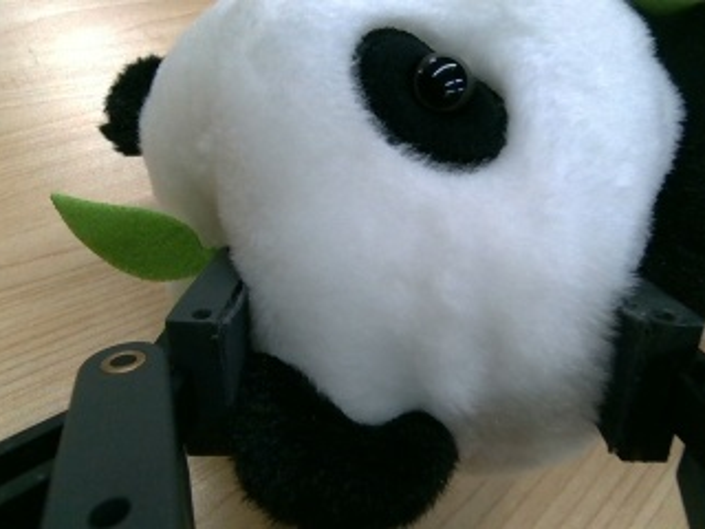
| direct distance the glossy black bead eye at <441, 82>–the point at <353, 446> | 2.8in |
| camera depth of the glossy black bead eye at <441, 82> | 3.5in |
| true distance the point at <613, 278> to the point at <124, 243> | 4.2in |
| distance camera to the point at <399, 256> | 3.5in |
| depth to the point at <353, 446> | 3.6in |
